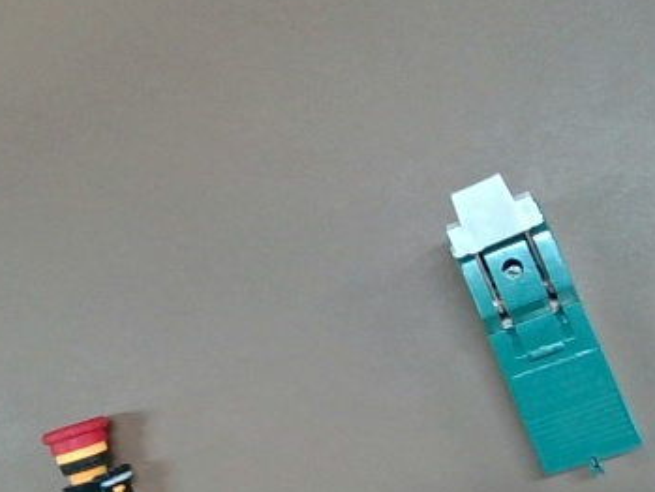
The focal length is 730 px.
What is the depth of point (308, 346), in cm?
39.1
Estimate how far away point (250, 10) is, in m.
0.414
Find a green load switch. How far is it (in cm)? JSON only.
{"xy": [541, 337], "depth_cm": 32.0}
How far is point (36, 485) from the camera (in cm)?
45.0
